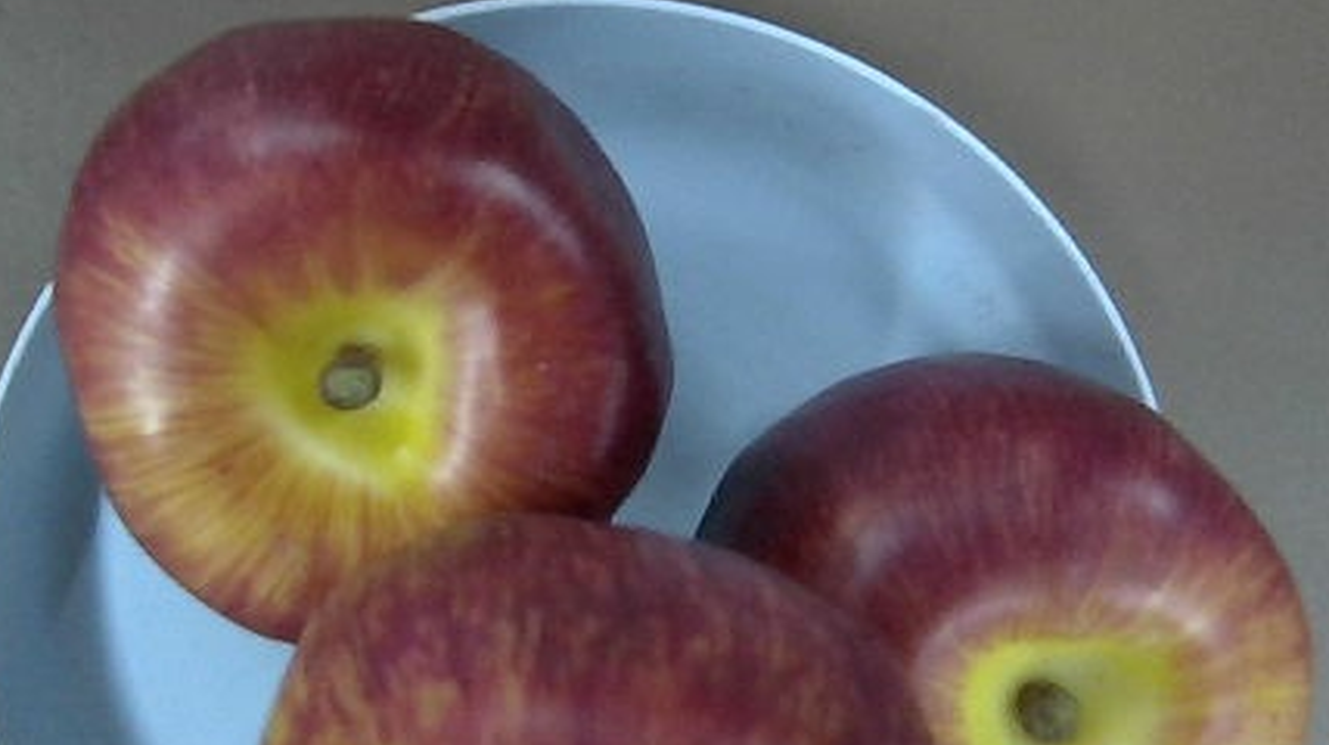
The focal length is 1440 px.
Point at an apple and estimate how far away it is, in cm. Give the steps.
Location: (358, 287)
Endpoints: (79, 406), (625, 191)
Span in pixels = sqrt((625 - 79)**2 + (406 - 191)**2) = 587 px
Physical span ~ 6.8 cm
Depth = focal length * physical span / span in pixels = 1440 * 6.8 / 587 = 16.7 cm
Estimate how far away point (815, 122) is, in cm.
21.6
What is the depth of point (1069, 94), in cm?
22.7
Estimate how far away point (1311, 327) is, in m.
0.23
